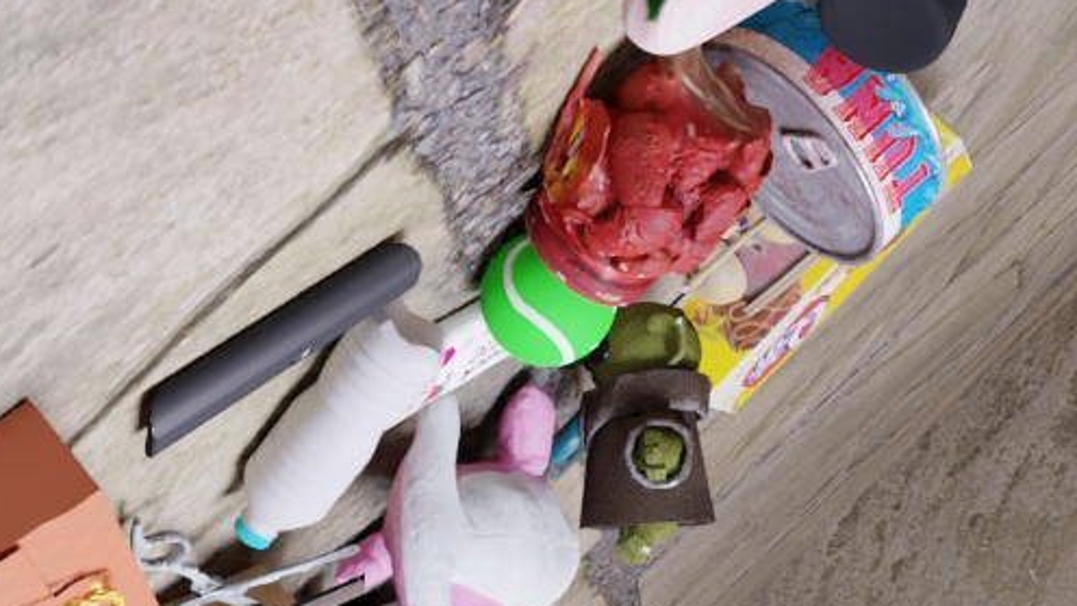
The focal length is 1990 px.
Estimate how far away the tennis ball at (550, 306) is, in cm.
95.2
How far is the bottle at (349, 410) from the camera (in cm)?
90.6
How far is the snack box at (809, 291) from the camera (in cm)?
130.2
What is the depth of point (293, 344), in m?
0.817
